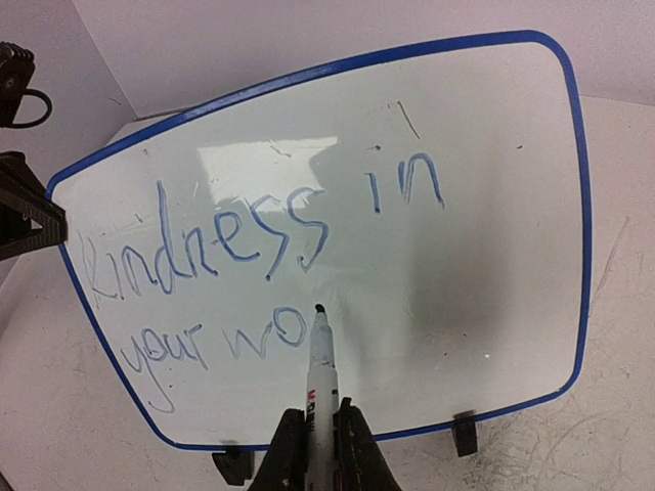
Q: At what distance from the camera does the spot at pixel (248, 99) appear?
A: 0.146 metres
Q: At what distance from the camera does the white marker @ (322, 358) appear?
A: 0.115 metres
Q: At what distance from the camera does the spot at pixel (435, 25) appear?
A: 0.433 metres
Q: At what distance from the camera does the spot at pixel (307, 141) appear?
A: 0.150 metres
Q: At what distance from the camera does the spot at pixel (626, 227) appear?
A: 0.256 metres
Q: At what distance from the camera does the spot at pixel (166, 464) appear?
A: 0.237 metres
